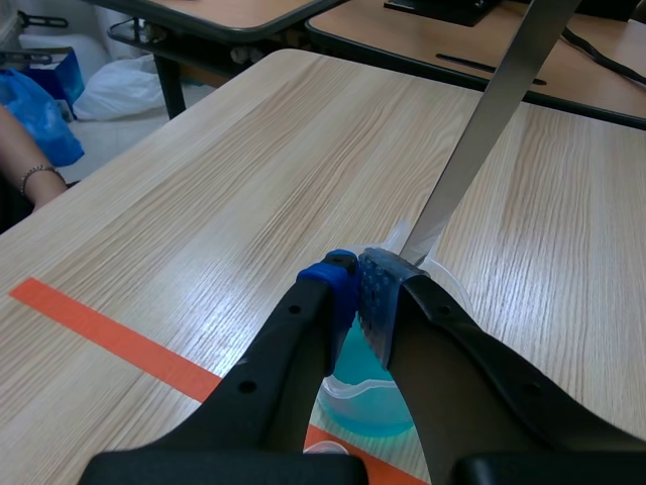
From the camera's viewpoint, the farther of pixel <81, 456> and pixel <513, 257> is pixel <513, 257>.
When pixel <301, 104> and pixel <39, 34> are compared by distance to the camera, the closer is pixel <301, 104>.
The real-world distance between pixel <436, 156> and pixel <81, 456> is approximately 17 inches.
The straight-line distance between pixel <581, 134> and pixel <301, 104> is 14 inches.
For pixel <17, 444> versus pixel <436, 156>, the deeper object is pixel <436, 156>.
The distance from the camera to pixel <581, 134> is 20 inches.
